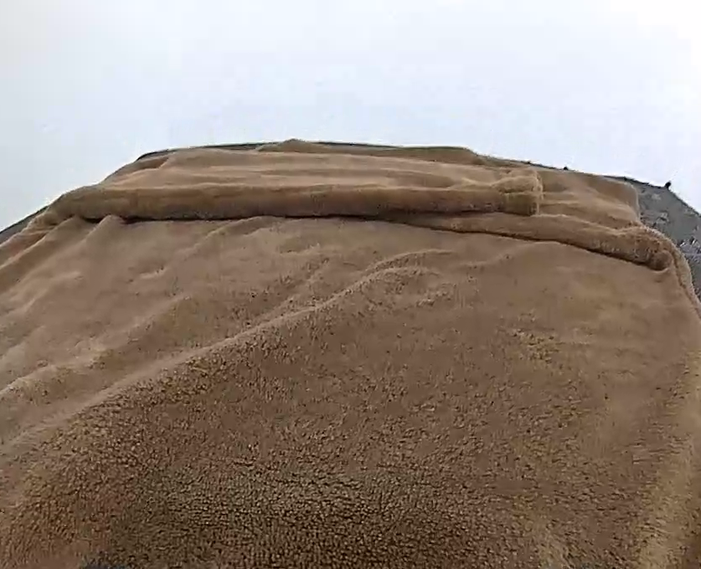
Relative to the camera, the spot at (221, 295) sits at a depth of 0.237 meters.
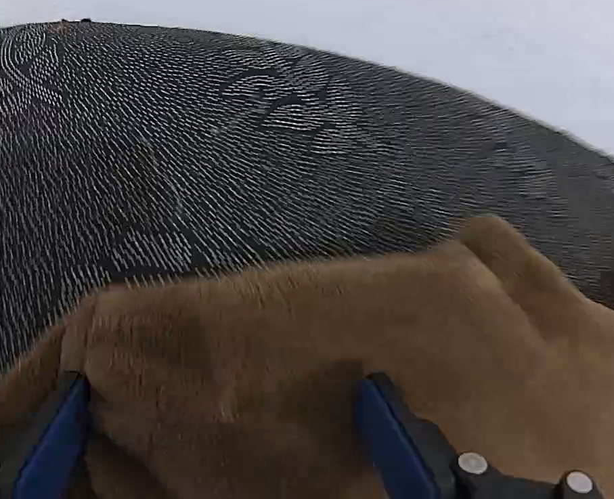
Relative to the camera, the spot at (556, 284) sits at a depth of 0.144 meters.
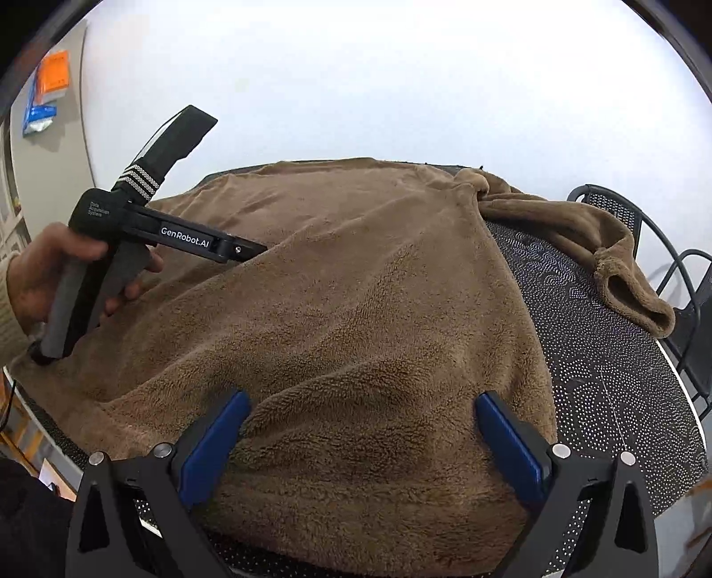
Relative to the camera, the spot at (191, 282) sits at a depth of 0.180 meters.
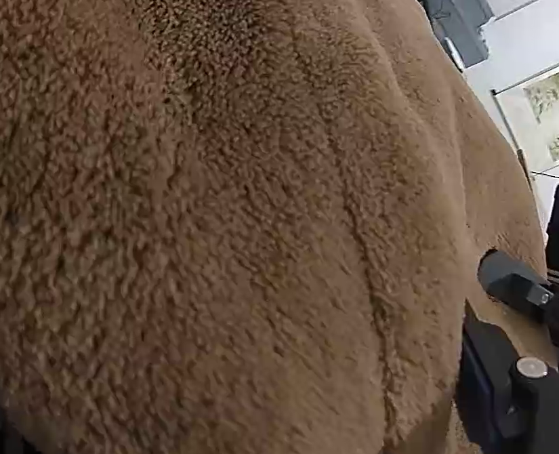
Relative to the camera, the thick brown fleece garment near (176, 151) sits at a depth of 0.062 meters.
